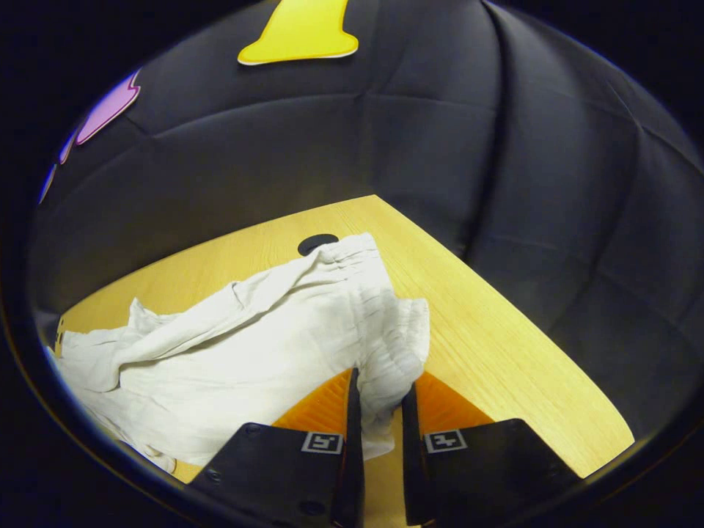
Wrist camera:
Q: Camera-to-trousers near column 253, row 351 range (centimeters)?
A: 16.3cm.
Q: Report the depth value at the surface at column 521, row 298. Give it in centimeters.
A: 42.8cm.
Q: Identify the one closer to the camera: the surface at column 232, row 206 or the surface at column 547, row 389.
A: The surface at column 547, row 389.
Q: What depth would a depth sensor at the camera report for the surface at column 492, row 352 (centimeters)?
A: 14.6cm.
